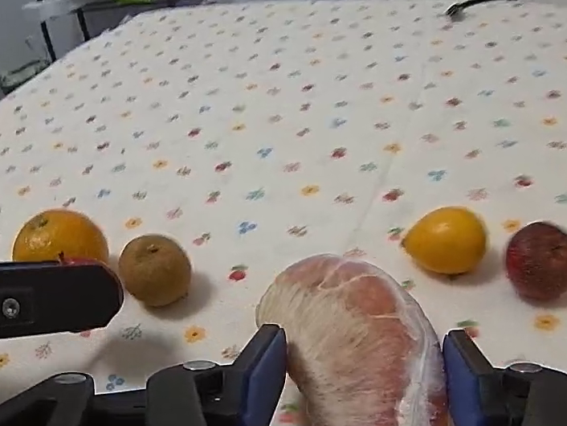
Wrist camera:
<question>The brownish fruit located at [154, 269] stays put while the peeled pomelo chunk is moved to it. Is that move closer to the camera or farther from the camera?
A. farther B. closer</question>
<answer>A</answer>
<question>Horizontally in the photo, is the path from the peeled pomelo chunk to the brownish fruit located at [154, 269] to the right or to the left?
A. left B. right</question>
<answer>A</answer>
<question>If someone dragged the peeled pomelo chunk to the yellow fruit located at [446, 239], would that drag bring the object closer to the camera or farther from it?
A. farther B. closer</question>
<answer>A</answer>
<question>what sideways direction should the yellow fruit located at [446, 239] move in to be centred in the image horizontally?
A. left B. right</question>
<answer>A</answer>
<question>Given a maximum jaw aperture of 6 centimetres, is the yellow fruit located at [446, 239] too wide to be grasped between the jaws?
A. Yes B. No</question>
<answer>B</answer>
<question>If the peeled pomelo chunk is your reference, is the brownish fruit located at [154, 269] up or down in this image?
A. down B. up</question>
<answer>B</answer>
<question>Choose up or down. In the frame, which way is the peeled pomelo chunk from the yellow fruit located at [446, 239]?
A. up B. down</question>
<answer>B</answer>
